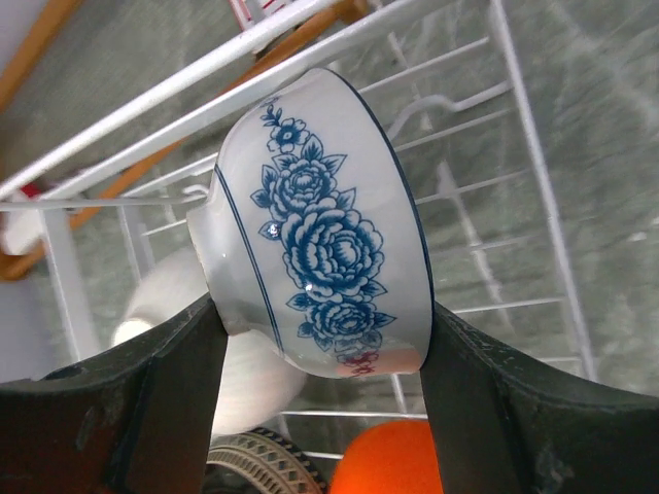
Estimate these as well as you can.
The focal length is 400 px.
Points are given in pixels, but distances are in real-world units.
Next, the distance between pixel (100,57) and pixel (382,226). Tell me briefly. Answer: Somewhere around 37.6 centimeters.
Kindly provide the distance between pixel (44,321) and pixel (100,381). Tell me briefly. Answer: It comes to 52.4 centimeters.
What's the extra depth of pixel (382,226) beyond pixel (100,381)? Tell me briefly. Answer: Pixel (382,226) sits 3.8 centimeters further back.
distance from camera to pixel (44,321)? Tell me briefly. Answer: Somewhere near 48.7 centimeters.
what is distance of pixel (100,57) to the camera
Tell me briefly. Answer: Its depth is about 36.0 centimeters.
